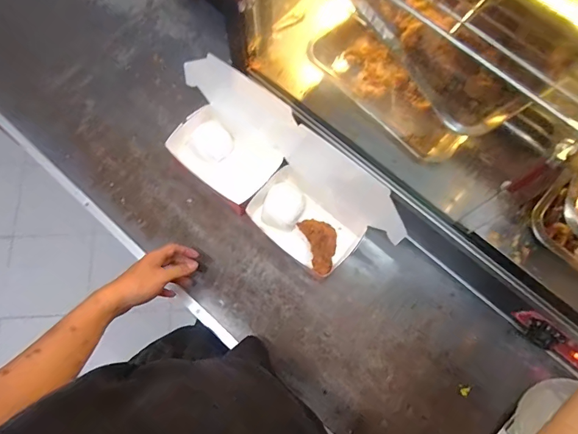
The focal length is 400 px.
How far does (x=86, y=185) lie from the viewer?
2.498ft

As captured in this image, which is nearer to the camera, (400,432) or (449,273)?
(400,432)

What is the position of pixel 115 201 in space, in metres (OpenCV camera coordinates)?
(-0.318, -0.029, 0.736)

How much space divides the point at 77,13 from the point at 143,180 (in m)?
0.52

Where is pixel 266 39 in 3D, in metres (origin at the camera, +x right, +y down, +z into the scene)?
(-0.037, -0.293, 0.660)

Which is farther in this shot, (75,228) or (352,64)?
(75,228)

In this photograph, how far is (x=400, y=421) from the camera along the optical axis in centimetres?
64.3

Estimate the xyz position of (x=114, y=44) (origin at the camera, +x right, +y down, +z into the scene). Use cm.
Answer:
(-36.7, -36.4, 84.5)

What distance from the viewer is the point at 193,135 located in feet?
2.46

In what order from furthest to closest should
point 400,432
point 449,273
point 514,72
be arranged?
point 449,273 → point 400,432 → point 514,72

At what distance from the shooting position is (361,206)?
0.72 meters

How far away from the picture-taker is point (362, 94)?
2.186 feet

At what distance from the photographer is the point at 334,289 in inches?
27.89

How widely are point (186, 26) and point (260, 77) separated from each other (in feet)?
1.17

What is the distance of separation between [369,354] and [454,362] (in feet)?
0.48

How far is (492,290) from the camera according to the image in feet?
2.34

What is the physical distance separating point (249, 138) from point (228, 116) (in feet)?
0.18

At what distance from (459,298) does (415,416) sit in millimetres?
212

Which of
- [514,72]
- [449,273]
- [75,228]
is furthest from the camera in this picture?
[75,228]

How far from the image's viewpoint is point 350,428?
2.092 ft

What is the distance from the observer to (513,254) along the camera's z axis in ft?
2.00

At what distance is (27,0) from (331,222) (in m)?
0.85

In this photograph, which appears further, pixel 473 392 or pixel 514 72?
pixel 473 392
